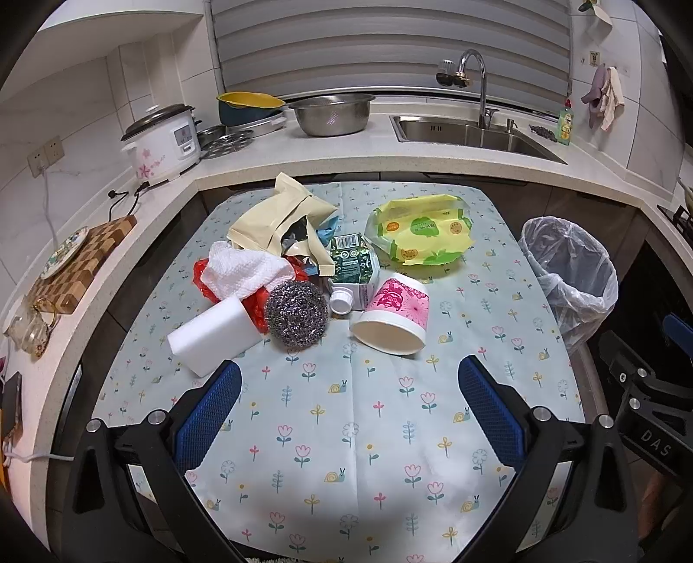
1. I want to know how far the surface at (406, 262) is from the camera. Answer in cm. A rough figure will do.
around 35 cm
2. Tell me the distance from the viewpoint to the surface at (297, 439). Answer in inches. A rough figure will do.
around 9 in
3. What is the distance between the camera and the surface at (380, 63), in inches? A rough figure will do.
around 32 in
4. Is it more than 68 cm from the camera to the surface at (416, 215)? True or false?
false
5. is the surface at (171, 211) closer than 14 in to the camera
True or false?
false
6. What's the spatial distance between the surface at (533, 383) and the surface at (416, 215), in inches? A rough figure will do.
around 11 in
